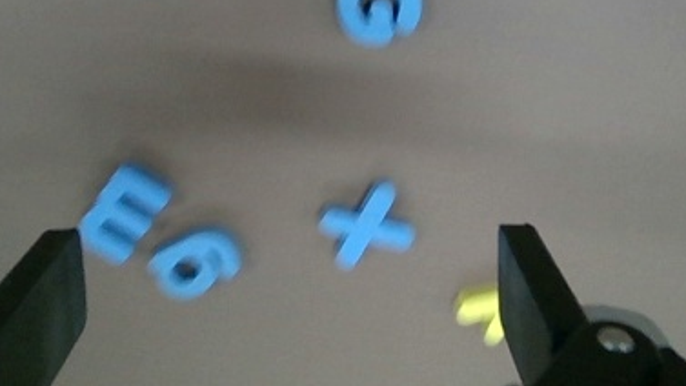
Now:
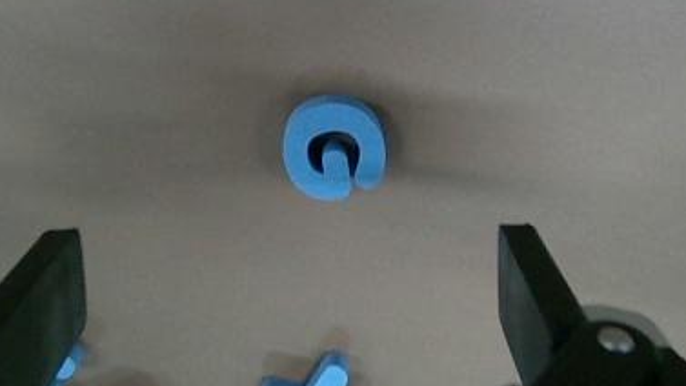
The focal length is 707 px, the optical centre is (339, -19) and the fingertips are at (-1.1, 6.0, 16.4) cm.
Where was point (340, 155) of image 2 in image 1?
[385, 8]
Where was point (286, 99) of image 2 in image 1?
out of view
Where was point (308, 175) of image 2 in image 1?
[357, 26]
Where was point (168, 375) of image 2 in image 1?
[241, 207]
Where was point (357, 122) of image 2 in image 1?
out of view
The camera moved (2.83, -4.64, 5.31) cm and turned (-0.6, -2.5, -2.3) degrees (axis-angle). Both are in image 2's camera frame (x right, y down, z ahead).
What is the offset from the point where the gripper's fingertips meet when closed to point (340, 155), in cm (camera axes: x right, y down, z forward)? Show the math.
Match in image 1: (385, 8)
Lens distortion: small
With the camera's turn undone = (385, 8) rotated by (0.6, 2.5, 2.3) degrees = (415, 3)
Disparity in y = 3 - 155 = -152 px
Pixels from centre = 3 - (-19) = 22 px
Depth = (focal length · move down - pixels from centre · move ahead) / disparity = (707 · (-4.64) - 22 · 5.31) / (-152) = (-3280.48 - 116.82) / (-152) = -3397.3 / (-152) = 22.4 cm
Right of the camera = (x - centre x) · depth / focal length = (340 - 339) · 22.4 / 707 = 0.0 cm
Down from the camera = (y - centre y) · depth / focal length = (155 - (-19)) · 22.4 / 707 = 5.5 cm
Offset = (right, down, depth) - fingertips = (0.0, 5.5, 22.4) - (-1.1, 6.0, 16.4) = (1.1, -0.5, 6.0) cm
Between the fingers? no
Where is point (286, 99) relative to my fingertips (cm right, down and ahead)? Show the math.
Match in image 1: out of view, so can't triangulate
Depth by eye ≈ 22.1 cm
Right of the camera = (x - centre x) · depth / focal length = (286 - 339) · 22.1 / 707 = -1.7 cm
Down from the camera = (y - centre y) · depth / focal length = (99 - (-19)) · 22.1 / 707 = 3.7 cm
Offset = (right, down, depth) - fingertips = (-1.7, 3.7, 22.1) - (-1.1, 6.0, 16.4) = (-0.6, -2.3, 5.7) cm
Between the fingers? no
